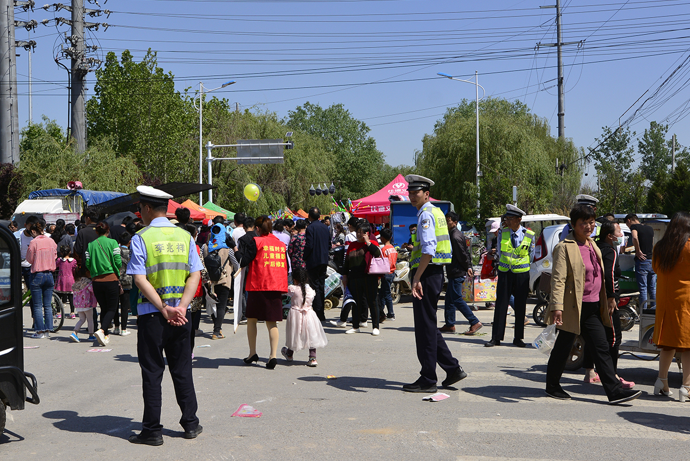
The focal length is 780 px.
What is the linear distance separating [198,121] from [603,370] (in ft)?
149

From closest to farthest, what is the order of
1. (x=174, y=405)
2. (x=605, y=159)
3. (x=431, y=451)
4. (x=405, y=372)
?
1. (x=431, y=451)
2. (x=174, y=405)
3. (x=405, y=372)
4. (x=605, y=159)

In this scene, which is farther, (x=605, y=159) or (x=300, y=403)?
(x=605, y=159)

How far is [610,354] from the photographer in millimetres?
7627

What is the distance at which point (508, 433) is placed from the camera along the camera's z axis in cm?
653

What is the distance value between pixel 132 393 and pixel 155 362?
7.36 feet

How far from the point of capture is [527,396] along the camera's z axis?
7963mm

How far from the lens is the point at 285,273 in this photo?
9.65 meters

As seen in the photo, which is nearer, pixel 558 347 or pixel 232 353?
pixel 558 347

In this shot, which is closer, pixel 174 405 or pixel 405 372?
pixel 174 405

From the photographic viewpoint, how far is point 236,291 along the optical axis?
11986mm

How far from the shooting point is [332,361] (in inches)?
398

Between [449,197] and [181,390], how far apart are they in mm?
39704

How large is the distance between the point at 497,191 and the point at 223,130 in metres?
21.7

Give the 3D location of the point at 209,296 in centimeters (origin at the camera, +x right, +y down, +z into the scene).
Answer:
(-219, 107, 1250)

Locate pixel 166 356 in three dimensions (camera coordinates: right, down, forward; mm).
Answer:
(-1473, 1034, 6340)

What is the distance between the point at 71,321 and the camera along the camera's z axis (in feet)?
49.2

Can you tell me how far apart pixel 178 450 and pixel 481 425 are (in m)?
2.59

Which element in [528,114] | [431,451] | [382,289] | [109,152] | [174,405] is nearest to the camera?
[431,451]

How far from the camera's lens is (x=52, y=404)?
754cm

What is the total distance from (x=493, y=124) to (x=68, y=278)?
33.1m

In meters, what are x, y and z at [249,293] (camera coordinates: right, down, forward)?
(-1.21, 0.79, 9.72)

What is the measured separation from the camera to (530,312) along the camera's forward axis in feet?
55.4
